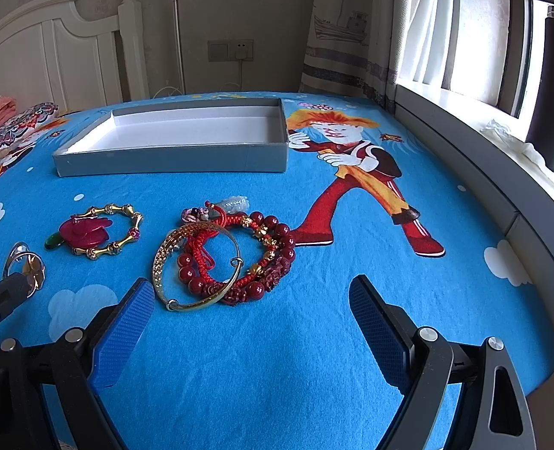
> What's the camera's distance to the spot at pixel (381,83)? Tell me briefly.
Looks like 45.7 cm.
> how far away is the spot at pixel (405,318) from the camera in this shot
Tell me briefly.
Roughly 8.1 cm.
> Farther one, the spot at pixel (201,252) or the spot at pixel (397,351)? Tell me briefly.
the spot at pixel (201,252)
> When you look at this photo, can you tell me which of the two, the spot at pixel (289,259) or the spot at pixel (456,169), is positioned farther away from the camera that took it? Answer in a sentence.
The spot at pixel (456,169), it's more distant.
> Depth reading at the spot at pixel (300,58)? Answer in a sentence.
The depth is 86.8 cm.
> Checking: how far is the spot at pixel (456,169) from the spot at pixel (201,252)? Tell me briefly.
roughly 33.2 cm
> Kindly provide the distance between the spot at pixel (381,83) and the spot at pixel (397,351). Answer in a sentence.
My estimate is 53.8 cm.
